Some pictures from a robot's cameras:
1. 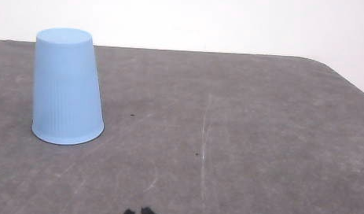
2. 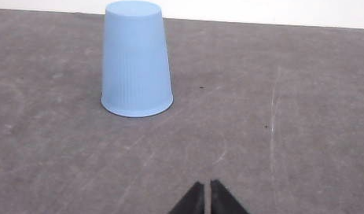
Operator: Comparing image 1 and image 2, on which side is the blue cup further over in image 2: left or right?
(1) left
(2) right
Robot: 2
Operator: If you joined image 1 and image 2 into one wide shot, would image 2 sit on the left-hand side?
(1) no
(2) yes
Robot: 2
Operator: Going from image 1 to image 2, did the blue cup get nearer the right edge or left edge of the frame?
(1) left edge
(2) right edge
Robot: 2
